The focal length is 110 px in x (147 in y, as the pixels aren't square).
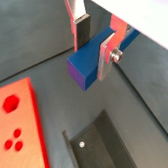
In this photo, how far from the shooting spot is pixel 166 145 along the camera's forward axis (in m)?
0.275

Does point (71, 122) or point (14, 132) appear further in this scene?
point (71, 122)

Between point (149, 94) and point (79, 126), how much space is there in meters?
0.200

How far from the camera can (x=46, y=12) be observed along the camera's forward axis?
344 mm

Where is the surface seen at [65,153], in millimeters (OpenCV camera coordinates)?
(-42, 119, 259)

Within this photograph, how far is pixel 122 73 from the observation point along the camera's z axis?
0.364m

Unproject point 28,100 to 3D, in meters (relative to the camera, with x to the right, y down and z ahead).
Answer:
(-0.126, 0.028, 0.256)

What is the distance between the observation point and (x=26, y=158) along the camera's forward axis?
0.681 feet

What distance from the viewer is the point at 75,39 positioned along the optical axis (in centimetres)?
14.4

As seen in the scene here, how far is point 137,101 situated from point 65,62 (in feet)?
0.779

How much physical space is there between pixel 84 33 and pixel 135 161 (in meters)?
0.244

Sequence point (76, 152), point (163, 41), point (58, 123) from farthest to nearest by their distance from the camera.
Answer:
point (58, 123) → point (76, 152) → point (163, 41)

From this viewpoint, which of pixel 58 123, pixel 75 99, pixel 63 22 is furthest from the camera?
pixel 63 22

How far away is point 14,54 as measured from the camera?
1.078ft

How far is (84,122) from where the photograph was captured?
0.292 meters

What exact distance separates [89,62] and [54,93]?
0.206 metres

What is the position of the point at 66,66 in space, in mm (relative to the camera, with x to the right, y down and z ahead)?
(-56, -42, 366)

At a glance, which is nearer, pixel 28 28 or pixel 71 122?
pixel 71 122

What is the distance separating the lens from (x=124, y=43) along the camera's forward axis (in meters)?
0.171

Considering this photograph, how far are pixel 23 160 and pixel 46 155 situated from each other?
48 millimetres

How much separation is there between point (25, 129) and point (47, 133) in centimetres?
5.9

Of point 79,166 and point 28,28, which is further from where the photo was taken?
point 28,28

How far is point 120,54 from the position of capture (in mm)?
112
